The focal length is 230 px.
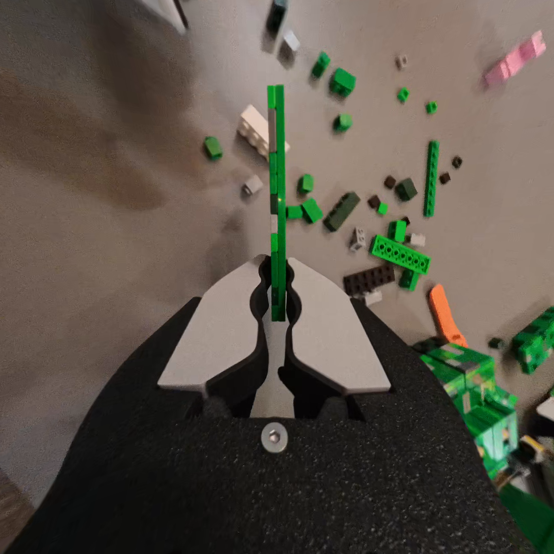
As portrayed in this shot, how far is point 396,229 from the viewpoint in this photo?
0.191 m

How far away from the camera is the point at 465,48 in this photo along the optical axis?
207 millimetres

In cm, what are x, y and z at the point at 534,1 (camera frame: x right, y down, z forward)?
(25.4, -27.1, 22.9)

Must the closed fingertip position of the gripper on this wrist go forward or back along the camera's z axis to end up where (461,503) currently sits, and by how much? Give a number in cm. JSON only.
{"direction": "back", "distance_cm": 10.2}

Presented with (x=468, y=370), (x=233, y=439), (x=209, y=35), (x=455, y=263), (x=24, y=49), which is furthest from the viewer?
(x=455, y=263)

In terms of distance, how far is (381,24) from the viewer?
179 millimetres

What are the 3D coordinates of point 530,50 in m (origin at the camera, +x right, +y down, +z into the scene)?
(0.221, -0.197, 0.202)

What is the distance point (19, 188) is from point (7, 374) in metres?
0.099

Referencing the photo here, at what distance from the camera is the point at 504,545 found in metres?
0.039

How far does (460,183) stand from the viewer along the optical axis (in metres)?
0.221

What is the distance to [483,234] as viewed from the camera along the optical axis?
23.7 cm

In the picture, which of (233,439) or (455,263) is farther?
(455,263)

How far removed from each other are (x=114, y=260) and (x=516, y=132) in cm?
38.3

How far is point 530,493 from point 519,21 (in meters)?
0.560

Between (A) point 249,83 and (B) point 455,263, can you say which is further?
(B) point 455,263

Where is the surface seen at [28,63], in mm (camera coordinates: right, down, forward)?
(-126, -108, 117)

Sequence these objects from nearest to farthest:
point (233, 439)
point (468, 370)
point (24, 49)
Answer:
1. point (233, 439)
2. point (24, 49)
3. point (468, 370)

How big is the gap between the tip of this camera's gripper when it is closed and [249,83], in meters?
0.119

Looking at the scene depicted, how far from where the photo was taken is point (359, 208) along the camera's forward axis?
188 mm

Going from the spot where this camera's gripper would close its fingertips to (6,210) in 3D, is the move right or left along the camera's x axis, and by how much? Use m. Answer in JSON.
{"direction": "left", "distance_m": 0.139}

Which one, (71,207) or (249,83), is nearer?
(71,207)

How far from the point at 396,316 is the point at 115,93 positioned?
0.836ft

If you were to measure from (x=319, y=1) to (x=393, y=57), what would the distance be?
69mm

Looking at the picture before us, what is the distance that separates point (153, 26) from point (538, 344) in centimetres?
43.8

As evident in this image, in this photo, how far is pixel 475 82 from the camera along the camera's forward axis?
0.704 ft

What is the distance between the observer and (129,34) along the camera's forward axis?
0.426ft

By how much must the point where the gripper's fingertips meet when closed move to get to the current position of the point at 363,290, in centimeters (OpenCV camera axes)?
(7.1, 2.1, 4.9)
